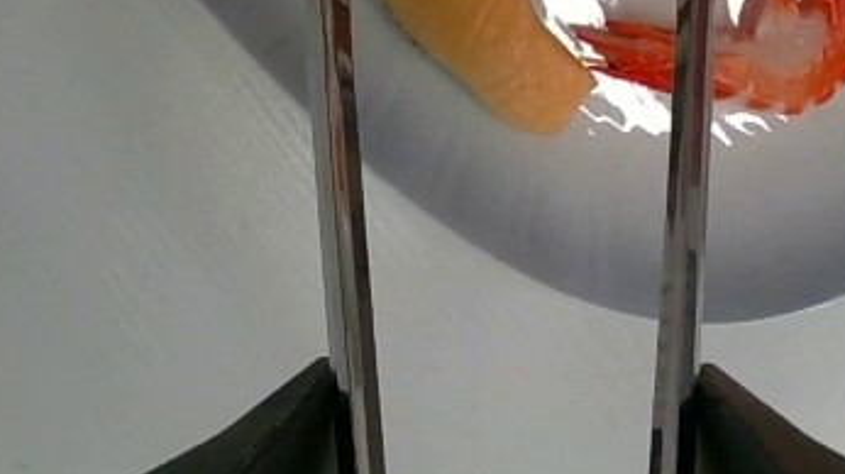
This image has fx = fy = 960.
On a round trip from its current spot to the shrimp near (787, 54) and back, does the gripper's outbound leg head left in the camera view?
No.
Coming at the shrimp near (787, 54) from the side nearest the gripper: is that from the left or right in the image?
Left.
